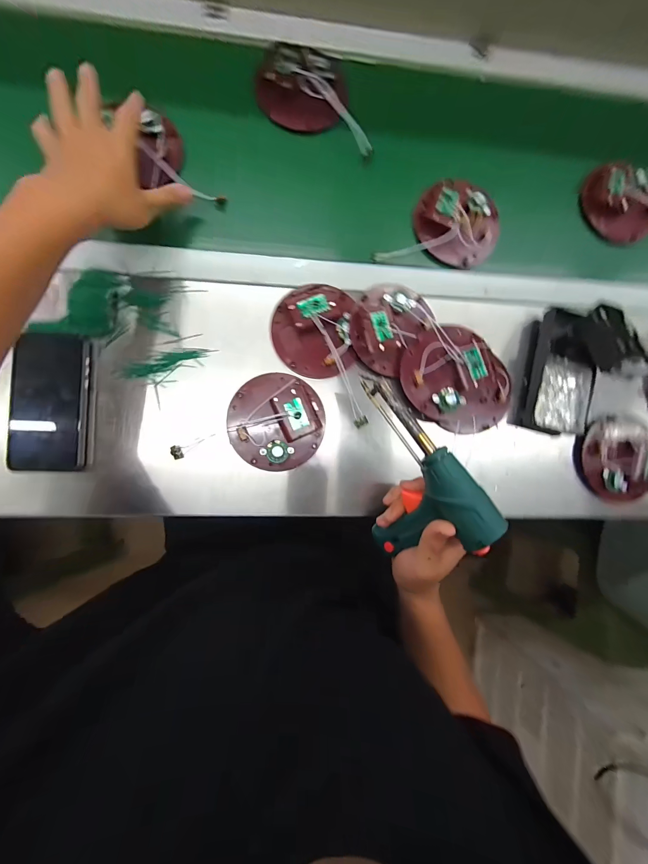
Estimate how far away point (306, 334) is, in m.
0.378
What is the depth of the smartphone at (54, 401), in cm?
36.0
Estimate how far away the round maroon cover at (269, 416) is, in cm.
38.1
